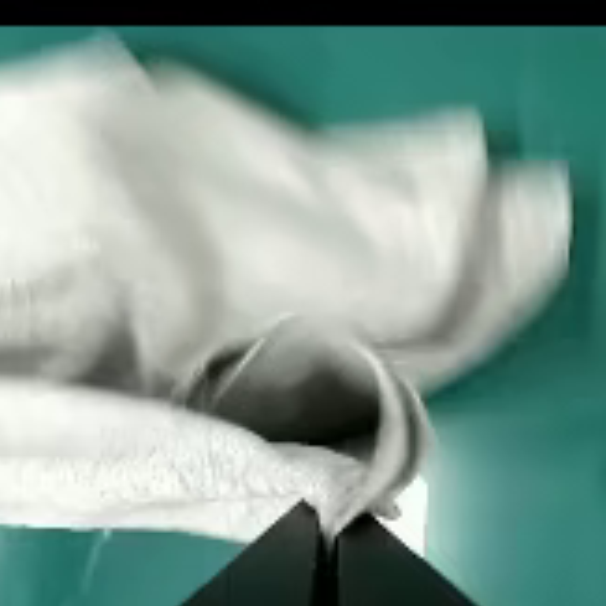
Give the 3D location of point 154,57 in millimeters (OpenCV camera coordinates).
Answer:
(-62, -101, 364)

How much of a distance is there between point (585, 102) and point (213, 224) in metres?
0.133

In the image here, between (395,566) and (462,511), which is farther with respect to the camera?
(462,511)

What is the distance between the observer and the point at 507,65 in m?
0.305

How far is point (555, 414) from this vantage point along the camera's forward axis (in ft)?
0.961

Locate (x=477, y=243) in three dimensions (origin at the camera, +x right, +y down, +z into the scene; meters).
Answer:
(0.059, -0.020, 0.295)

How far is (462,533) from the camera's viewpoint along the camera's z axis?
1.000 ft

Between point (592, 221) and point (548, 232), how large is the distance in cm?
1.5

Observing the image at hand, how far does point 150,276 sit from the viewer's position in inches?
12.29

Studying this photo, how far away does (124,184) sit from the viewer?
0.320 meters

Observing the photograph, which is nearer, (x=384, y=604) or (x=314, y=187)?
(x=384, y=604)

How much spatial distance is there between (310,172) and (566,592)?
17.2 cm

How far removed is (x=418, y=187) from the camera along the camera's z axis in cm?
29.9

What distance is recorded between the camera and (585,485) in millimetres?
288

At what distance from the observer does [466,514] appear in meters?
0.305

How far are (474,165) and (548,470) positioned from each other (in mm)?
108

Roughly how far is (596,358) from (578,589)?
0.260ft

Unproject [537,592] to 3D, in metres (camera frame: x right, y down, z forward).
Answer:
(0.082, 0.101, 0.292)

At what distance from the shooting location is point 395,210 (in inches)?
11.77

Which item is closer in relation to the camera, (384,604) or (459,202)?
(384,604)

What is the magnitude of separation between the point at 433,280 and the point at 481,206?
30 mm
